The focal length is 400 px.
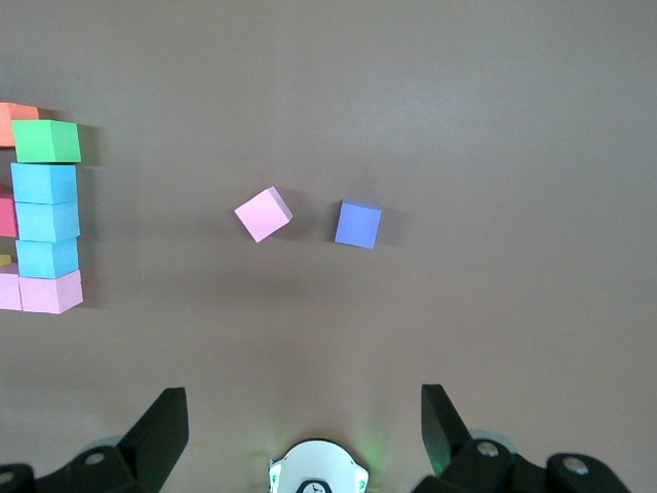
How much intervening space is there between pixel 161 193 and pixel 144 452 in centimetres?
60.8

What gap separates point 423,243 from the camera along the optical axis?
2.154ft

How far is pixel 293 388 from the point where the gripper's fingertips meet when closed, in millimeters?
601

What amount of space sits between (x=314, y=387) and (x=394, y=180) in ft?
1.303

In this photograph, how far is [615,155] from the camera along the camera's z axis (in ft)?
2.002

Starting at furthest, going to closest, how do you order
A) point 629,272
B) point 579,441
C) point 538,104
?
point 579,441, point 629,272, point 538,104

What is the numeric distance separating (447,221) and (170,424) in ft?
1.892

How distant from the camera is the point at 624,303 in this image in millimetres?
662

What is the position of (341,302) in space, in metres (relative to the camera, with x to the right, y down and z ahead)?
(0.018, 0.094, 0.686)

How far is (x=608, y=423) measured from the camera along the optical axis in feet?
2.338

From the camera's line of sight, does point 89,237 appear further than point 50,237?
Yes

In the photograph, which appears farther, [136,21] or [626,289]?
[626,289]

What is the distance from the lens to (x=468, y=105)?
60.5cm

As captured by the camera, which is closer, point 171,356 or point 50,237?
point 50,237

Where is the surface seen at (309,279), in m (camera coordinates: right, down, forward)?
(-0.036, 0.054, 0.680)

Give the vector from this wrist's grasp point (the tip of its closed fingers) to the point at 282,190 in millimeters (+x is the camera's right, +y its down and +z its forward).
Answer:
(-67, -153, 484)

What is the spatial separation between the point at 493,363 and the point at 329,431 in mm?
327

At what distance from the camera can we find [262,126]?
0.628 metres

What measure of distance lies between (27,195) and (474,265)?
0.722 m

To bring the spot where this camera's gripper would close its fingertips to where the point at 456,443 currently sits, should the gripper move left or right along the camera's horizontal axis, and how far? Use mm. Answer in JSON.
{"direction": "right", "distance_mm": 47}

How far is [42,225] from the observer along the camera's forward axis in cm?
62.0

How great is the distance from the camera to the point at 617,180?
24.35 inches

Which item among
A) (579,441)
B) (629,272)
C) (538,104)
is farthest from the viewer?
(579,441)

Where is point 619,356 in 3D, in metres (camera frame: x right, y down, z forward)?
(0.502, 0.189, 0.683)

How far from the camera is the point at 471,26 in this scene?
581 millimetres

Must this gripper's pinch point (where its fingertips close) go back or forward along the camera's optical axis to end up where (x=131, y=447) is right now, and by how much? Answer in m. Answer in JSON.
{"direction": "back", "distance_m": 0.050}

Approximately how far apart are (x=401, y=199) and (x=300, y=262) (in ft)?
0.649
